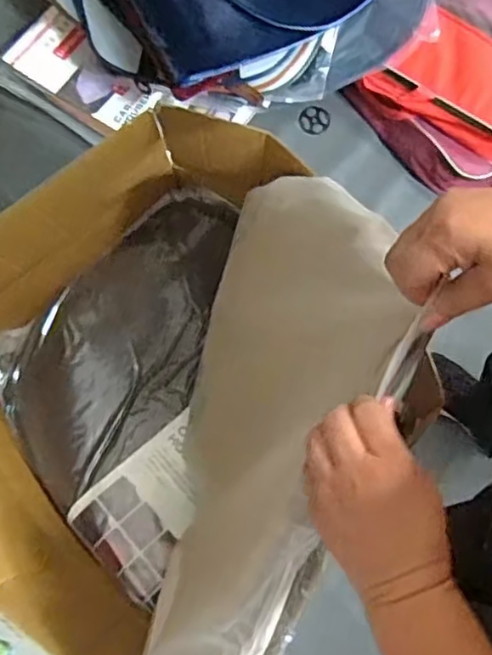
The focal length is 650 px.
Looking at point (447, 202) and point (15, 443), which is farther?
point (15, 443)

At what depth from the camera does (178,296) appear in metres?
1.04

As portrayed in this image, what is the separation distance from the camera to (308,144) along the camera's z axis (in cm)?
129.0

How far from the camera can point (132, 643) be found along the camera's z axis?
795mm

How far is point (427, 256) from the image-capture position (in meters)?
0.34

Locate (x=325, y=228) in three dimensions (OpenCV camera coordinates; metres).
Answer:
(0.078, -0.098, 0.614)

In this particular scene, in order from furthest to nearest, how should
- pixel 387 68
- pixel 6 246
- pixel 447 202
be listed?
pixel 387 68 → pixel 6 246 → pixel 447 202

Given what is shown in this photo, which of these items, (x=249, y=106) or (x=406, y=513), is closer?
(x=406, y=513)

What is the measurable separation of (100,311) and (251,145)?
1.244 feet

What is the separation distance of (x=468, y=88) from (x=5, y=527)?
1003 mm

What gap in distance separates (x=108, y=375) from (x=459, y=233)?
30.42 inches

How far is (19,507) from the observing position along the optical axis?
0.89 m

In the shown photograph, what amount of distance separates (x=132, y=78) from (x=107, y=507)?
2.628 ft

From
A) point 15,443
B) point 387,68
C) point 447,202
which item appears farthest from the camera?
point 387,68

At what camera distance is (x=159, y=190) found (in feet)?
3.44

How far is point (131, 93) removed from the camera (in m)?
1.28

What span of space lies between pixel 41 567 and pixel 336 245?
1.729ft

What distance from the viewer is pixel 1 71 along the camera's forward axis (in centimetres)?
130.9

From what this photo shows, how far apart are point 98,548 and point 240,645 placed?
0.45m

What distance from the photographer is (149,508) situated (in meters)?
0.97

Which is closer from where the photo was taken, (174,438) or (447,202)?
(447,202)

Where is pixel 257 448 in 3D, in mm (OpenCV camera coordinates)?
(13, 111, 639)

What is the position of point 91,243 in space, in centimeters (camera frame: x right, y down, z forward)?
(-23.2, -13.4, 99.4)
